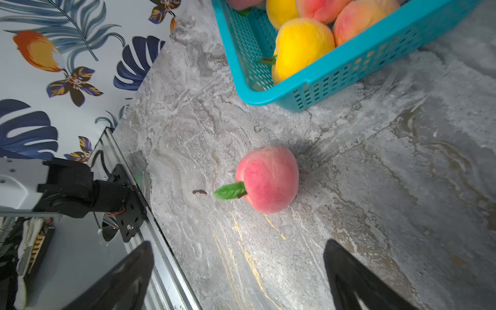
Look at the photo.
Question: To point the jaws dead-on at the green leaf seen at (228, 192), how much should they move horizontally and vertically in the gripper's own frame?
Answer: It's 1.5 cm left and 3.8 cm down.

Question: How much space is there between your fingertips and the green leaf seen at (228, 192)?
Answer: I estimate 10.3 cm.

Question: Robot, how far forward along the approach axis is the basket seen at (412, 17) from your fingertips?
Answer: About 8.4 cm, forward only.

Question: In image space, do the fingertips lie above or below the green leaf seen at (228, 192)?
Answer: In the photo, the fingertips are below the green leaf seen at (228, 192).

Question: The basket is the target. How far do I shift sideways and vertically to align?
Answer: Adjust 11.8 cm right and 11.2 cm up.

